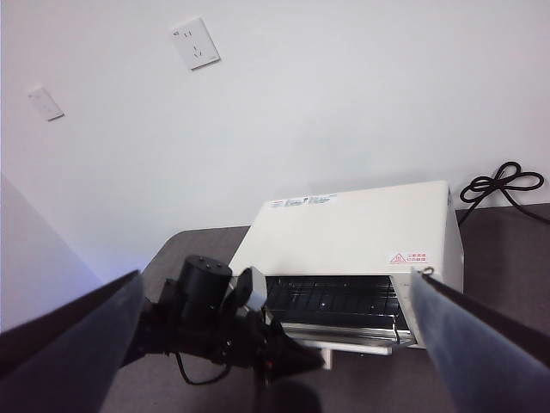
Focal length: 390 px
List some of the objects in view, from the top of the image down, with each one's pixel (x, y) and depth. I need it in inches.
1. white wall switch: [192, 40]; 32.3 in
2. white wall switch: [40, 99]; 42.9 in
3. black power cord: [485, 186]; 30.8 in
4. white metal machine: [339, 268]; 22.7 in

